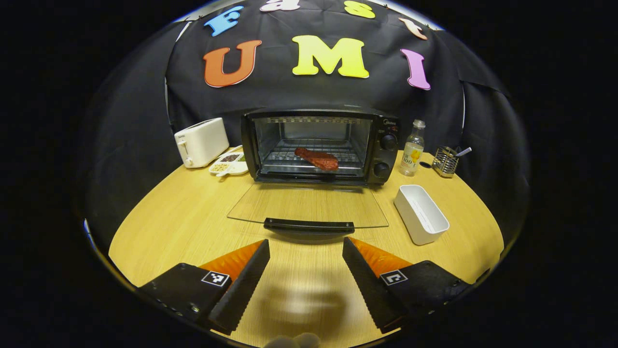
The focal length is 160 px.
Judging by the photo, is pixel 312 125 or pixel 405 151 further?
pixel 312 125

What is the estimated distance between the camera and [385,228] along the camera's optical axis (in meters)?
0.244

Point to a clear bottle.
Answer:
[413,148]

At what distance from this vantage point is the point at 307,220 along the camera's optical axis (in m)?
0.274

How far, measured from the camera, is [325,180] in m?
0.346

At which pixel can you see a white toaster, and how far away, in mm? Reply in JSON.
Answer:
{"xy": [201, 141], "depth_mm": 414}

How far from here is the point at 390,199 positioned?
1.016 feet

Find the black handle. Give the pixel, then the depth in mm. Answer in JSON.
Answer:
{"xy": [309, 224], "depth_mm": 219}

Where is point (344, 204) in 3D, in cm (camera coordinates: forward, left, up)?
(30.9, -7.9, -6.4)

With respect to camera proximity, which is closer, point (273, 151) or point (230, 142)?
point (273, 151)

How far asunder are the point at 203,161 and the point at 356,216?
0.502 m

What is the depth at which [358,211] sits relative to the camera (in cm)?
28.8

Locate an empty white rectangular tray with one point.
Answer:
[420,213]

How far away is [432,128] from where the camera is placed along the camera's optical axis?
0.582 m

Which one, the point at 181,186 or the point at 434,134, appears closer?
the point at 181,186

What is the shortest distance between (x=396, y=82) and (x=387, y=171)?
564mm

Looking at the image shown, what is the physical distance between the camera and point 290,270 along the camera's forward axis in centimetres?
18.5

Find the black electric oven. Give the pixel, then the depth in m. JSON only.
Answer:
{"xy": [381, 145], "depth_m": 0.276}

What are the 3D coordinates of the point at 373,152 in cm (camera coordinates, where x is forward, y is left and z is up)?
(29.1, -13.6, 5.6)

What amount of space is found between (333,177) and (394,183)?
173mm

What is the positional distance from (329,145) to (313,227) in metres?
0.351

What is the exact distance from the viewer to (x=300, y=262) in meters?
0.198

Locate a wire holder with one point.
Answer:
(446,160)
